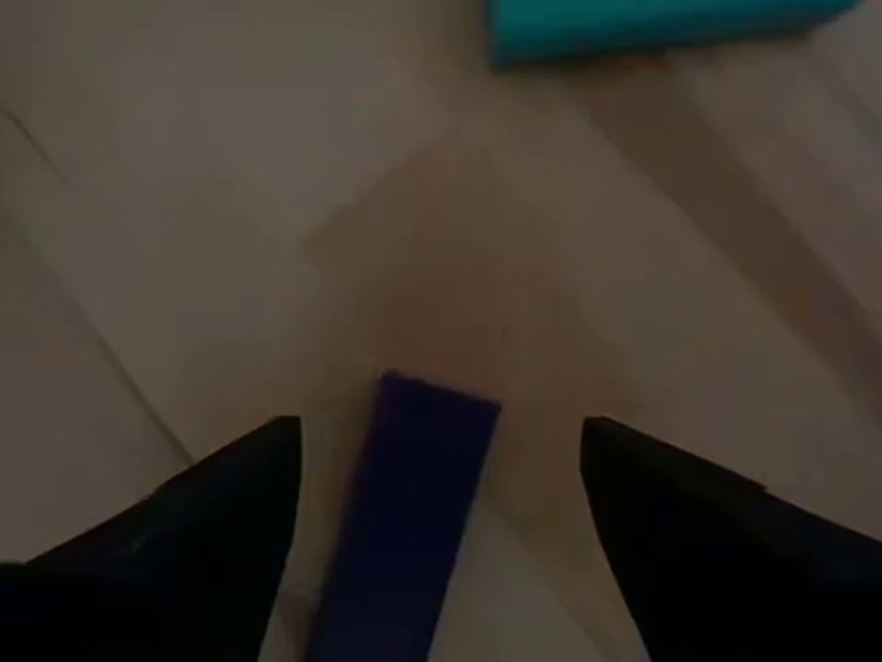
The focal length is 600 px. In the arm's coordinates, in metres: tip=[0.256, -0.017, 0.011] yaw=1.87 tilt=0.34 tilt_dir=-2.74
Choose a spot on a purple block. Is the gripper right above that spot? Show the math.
Purple block: pixel (412, 497)
Going straight down, the gripper lands at: (442, 423)
Offset right in the image ≈ -0.006 m
Offset up in the image ≈ -0.015 m
Image right, in the arm's axes = (cos(yaw), sin(yaw)) = (cos(1.87), sin(1.87)) = (-0.295, 0.956)
Image up, in the arm's axes = (-sin(yaw), cos(yaw)) = (-0.956, -0.295)
Move = offset right × image right + offset up × image up = -0.006 × (-0.295, 0.956) + (-0.015) × (-0.956, -0.295) = (0.016, -0.001) m
Target = tip + move = (0.256, -0.017) + (0.016, -0.001) = (0.272, -0.018) m
Length of the move = √(0.016² + (-0.001)²) = 0.016 m
Lined up (within 0.02 m)? 0.016 < 0.02, so yes
